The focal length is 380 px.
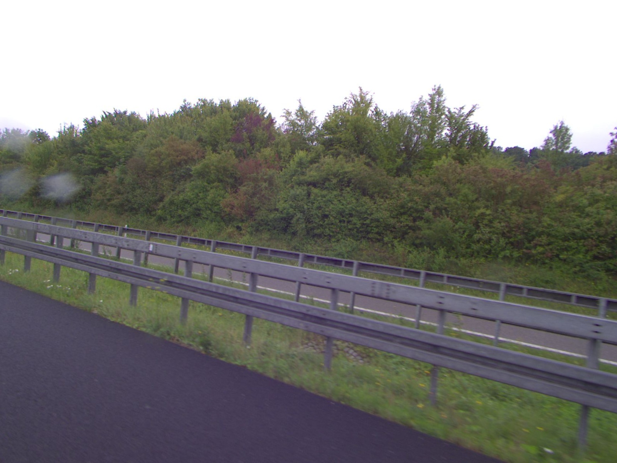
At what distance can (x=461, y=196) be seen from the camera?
2003 cm

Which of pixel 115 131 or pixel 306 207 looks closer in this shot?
pixel 306 207

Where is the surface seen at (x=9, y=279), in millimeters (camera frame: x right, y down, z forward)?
(-6216, 963, 7560)

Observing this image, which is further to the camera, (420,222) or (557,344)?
(420,222)

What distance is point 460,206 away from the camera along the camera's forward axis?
2021 centimetres

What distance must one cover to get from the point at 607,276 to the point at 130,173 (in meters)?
32.9

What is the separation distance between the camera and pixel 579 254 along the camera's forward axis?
59.4 ft

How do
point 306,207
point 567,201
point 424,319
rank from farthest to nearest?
point 306,207 > point 567,201 > point 424,319

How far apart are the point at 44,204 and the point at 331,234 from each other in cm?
3575

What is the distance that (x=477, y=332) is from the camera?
830 cm

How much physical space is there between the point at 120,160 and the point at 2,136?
44206 millimetres

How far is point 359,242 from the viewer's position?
22762 mm

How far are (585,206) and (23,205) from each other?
51328 millimetres

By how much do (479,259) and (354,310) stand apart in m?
13.7

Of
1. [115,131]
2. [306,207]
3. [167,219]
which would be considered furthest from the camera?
[115,131]

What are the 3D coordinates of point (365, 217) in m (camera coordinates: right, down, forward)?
(3.43, -0.79, 23.26)

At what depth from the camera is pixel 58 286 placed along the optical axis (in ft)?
24.3

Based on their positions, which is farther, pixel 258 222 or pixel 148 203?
pixel 148 203

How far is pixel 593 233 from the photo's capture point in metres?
17.8

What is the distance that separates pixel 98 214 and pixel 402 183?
2723cm

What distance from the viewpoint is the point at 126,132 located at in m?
40.5

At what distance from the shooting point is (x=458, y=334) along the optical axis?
7.25 meters

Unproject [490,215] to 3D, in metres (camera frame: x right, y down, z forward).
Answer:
(9.33, -0.77, 20.10)
